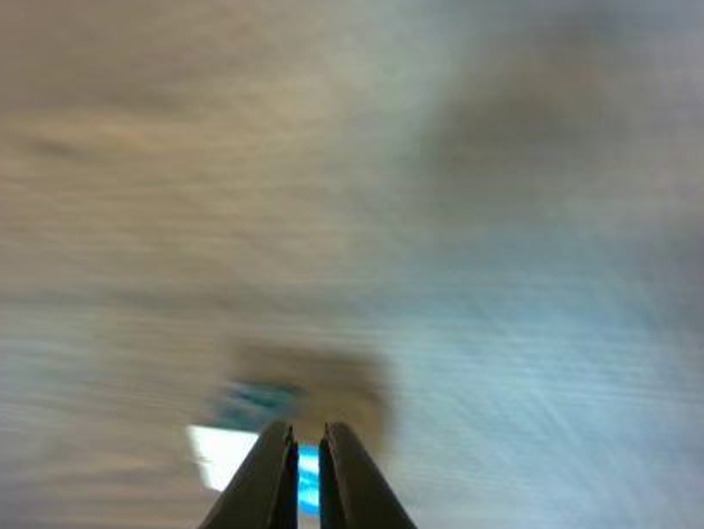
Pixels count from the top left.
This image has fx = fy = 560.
Q: Give the 3D distance separating pixel (x=448, y=47) and pixel (x=591, y=490). (in mm) Just the number.
A: 156
Q: What's the z-distance of pixel (x=546, y=469) from the camera, in mm? Just the number.
A: 203
Q: Which one is less deep in the scene, pixel (x=391, y=161) or pixel (x=591, y=490)?
A: pixel (x=391, y=161)
Q: Pixel (x=448, y=47) and pixel (x=16, y=230): which of them is farther from the lens?
A: pixel (x=16, y=230)
